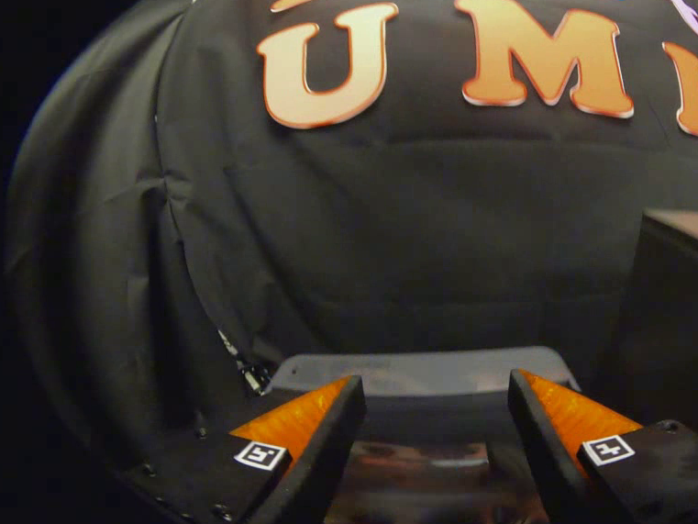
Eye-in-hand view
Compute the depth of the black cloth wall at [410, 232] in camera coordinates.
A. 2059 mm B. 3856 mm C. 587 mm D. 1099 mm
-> C. 587 mm
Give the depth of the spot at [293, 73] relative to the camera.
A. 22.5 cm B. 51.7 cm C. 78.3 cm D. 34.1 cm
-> B. 51.7 cm
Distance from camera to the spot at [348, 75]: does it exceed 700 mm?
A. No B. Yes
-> A. No
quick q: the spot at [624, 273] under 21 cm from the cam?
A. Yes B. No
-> B. No
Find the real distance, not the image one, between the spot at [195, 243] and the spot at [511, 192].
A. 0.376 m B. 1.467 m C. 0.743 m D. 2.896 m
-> C. 0.743 m
